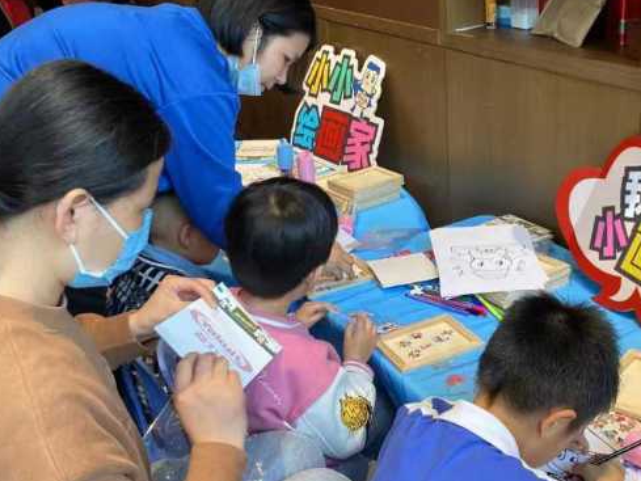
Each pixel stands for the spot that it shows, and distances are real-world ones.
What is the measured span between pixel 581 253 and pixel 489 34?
0.73 meters

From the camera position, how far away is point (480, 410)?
45.7 inches

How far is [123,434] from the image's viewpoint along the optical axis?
38.4 inches

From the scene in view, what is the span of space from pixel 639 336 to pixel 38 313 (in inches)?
51.6

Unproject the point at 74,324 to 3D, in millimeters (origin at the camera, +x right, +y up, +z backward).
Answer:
(-315, -108, -1036)

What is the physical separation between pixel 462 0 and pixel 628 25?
522 mm

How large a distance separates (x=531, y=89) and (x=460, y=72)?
0.33m

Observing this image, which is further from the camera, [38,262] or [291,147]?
[291,147]

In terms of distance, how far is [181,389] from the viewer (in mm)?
1159

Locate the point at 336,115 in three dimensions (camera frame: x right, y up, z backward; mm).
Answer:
(62, 471, -2970)

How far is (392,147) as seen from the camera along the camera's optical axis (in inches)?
113

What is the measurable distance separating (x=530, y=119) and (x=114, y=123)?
1409 millimetres

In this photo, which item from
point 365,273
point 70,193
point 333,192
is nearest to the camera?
point 70,193

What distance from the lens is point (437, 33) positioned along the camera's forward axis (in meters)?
2.40

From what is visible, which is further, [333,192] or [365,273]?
[333,192]

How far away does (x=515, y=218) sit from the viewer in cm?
223

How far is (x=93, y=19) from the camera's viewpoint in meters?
1.80

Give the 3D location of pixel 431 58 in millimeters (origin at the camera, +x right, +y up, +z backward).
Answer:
(357, 582, -2480)

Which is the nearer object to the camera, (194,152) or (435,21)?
(194,152)

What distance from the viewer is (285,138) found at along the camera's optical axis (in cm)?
358

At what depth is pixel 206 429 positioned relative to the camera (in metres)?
1.11

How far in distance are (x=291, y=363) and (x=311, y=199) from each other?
0.35 metres

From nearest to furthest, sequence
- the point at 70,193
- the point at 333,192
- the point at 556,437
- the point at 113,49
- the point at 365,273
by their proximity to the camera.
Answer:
the point at 70,193, the point at 556,437, the point at 113,49, the point at 365,273, the point at 333,192
